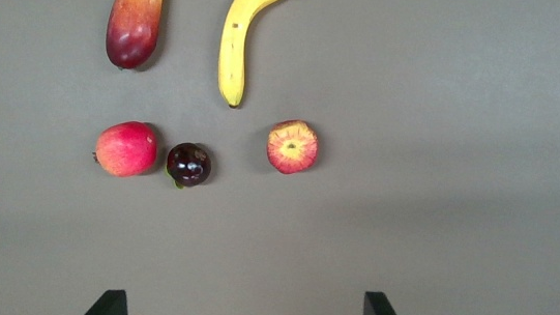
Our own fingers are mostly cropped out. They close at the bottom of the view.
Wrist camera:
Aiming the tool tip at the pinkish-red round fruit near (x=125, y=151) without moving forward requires 179 mm to the left and 42 mm up.
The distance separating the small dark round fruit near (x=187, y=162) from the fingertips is 388 mm.
